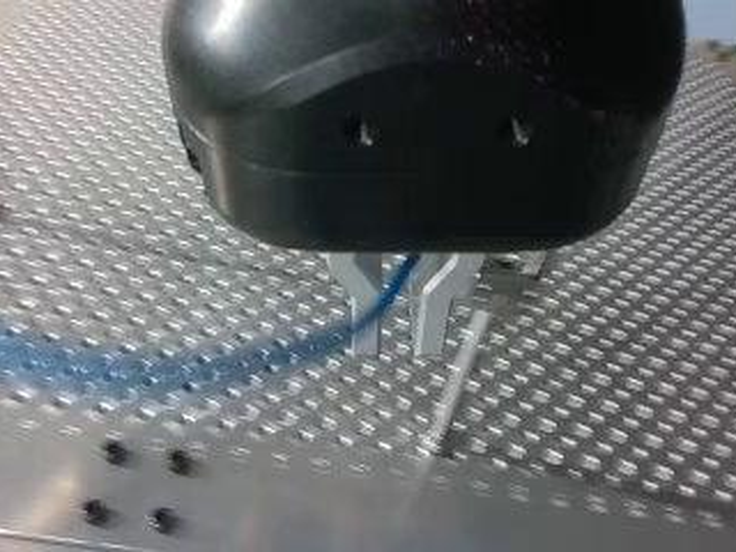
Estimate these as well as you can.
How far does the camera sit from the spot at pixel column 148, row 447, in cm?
Approx. 33.1 centimeters.

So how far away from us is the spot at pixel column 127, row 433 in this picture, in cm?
Approx. 33.4 centimeters.

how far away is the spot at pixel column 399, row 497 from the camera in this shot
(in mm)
Approx. 335 millimeters.

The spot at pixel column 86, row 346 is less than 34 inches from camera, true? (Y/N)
Y.

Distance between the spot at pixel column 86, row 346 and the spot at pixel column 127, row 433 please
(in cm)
Approx. 6.4 centimeters.

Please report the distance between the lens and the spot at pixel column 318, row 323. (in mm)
Approx. 414 millimeters.

